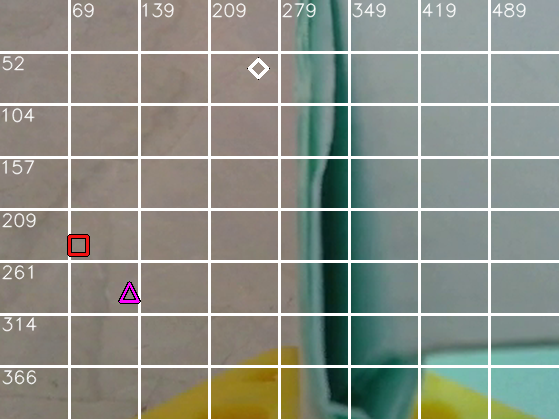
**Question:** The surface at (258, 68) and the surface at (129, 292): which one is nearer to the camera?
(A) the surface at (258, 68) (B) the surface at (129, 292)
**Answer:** (B) the surface at (129, 292)

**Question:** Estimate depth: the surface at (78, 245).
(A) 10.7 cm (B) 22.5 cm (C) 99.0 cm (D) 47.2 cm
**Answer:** (B) 22.5 cm

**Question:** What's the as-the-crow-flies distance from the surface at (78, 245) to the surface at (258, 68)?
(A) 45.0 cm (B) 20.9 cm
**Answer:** (B) 20.9 cm

